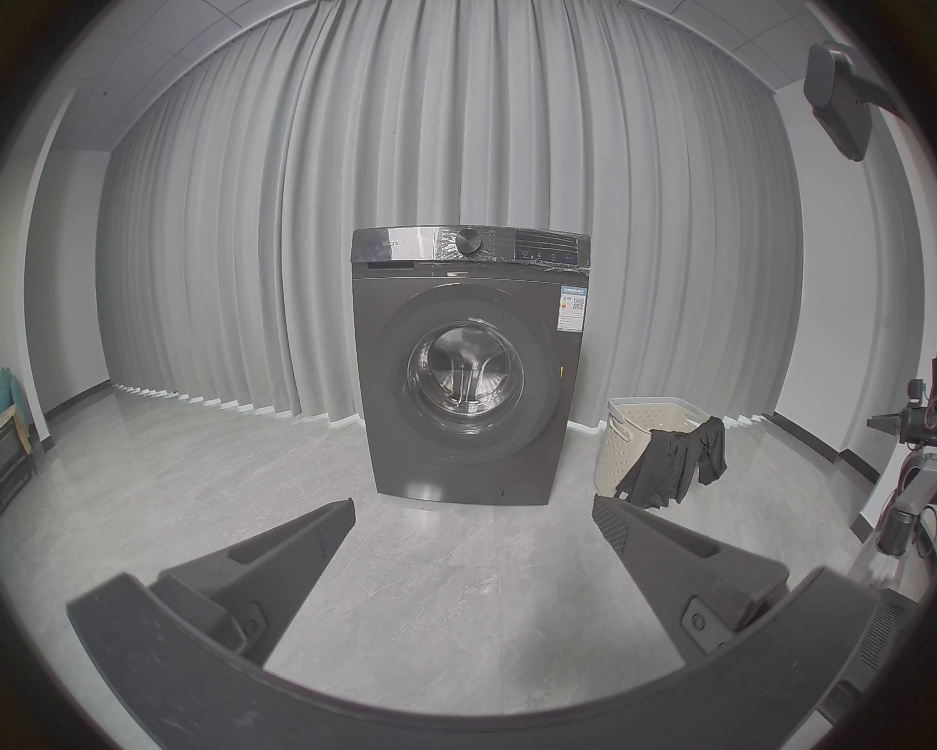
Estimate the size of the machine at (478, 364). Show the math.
Actual size ≈ 58.6 cm
Edges: (357, 357), (577, 371)
Apparent size = √((577 - 357)² + (371 - 357)²) = 220 px
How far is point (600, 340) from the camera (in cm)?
115.8
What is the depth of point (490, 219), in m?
0.970
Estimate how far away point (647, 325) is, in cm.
108.7
